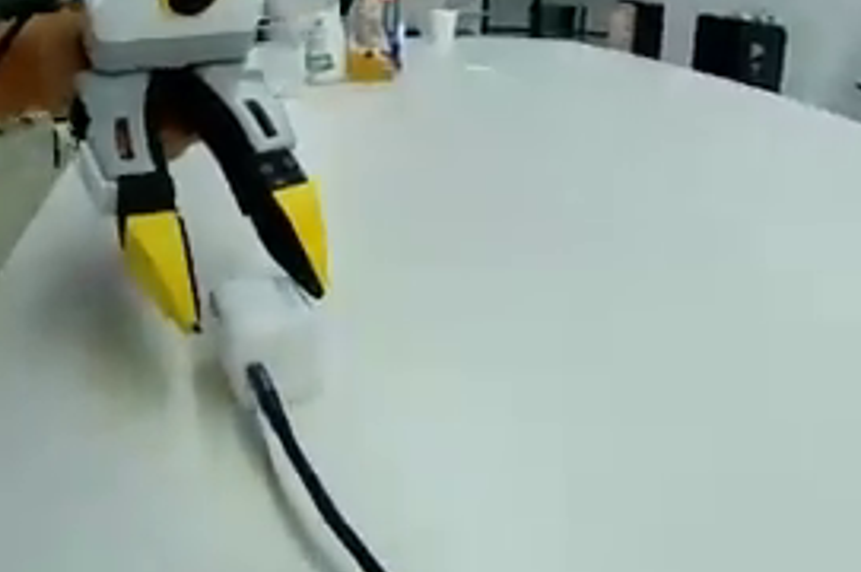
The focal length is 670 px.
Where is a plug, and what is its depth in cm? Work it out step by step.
Location: (265, 319)
Edge pixels: (217, 345), (315, 333)
Span in the image = √((315 − 217)² + (345 − 333)²) = 99 px
Real span ≈ 3.5 cm
Depth = focal length × real span ÷ span in the image = 670 × 3.5 ÷ 99 = 23.7 cm
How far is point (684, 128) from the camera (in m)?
0.745
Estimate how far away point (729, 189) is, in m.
0.524
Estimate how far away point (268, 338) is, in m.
0.223
